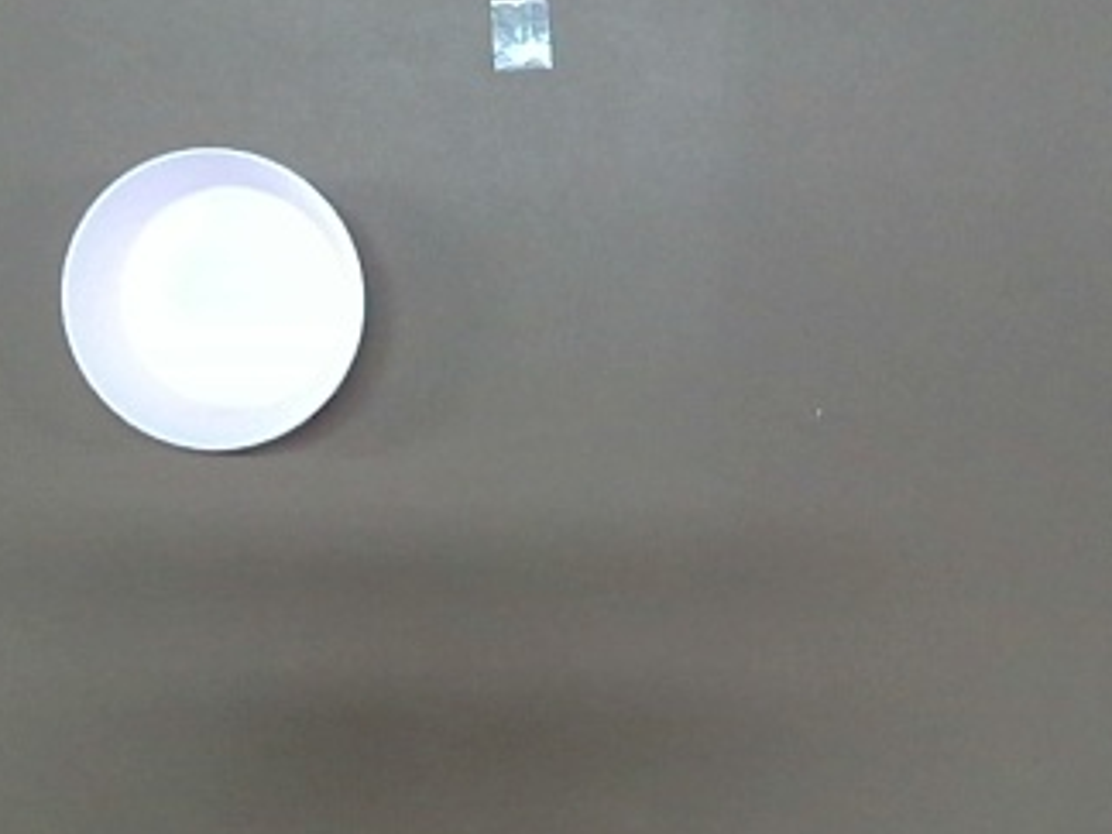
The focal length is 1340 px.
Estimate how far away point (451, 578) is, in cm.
59.0
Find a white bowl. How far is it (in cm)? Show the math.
Location: (207, 283)
Edges: (212, 149), (212, 451)
Size in the image = 451 − 149 = 302 px
Real size ≈ 12.5 cm
Distance from the camera = focal length × real size / size in the image = 1340 × 12.5 / 302 = 55.5 cm
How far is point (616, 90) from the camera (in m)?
0.572
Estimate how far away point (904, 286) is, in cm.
58.5
